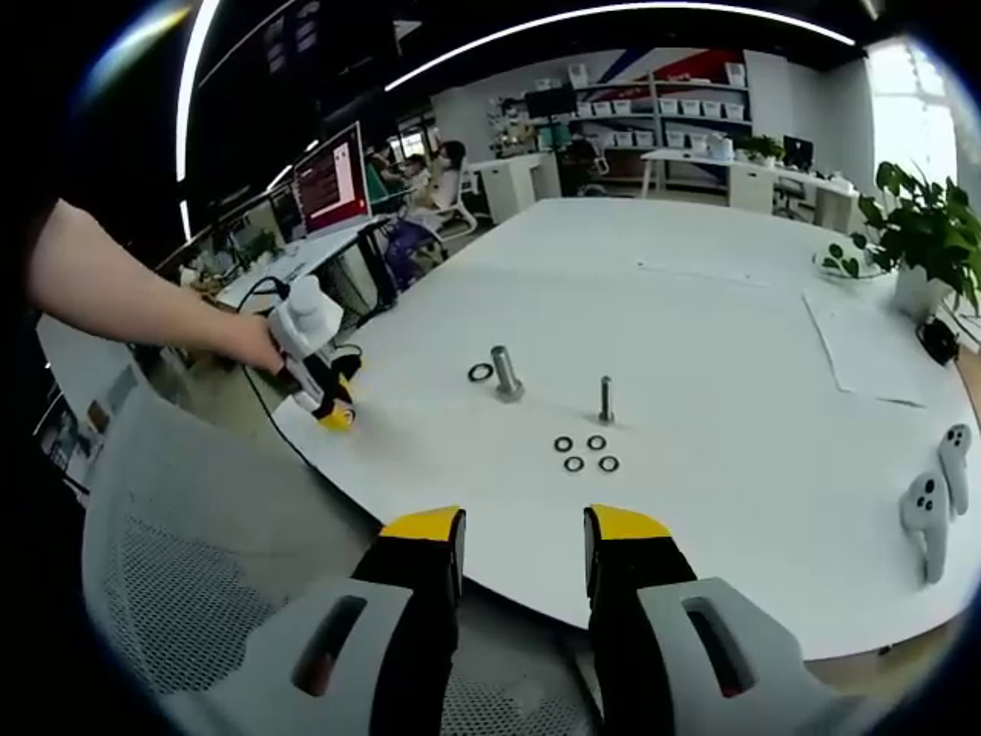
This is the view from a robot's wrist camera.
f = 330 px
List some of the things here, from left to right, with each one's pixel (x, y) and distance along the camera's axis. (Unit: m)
computer monitor: [330, 180], 0.622 m
silver metal bolt: [509, 390], 0.371 m
white office desk: [511, 186], 3.296 m
silver metal bolt: [606, 416], 0.320 m
white office desk: [667, 362], 0.369 m

